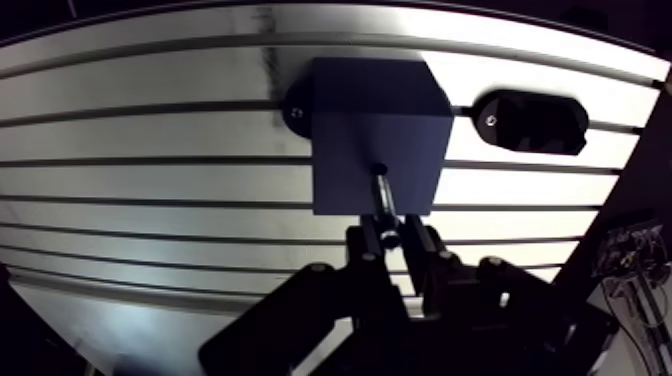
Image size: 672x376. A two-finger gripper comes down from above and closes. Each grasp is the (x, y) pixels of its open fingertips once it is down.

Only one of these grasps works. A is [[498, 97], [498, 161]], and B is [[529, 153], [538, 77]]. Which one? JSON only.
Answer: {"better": "B", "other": "slips"}

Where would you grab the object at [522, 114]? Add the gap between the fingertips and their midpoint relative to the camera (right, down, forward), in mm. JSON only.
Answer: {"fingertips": [[539, 156], [557, 77]], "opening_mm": 73, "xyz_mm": [172, -55, 251]}

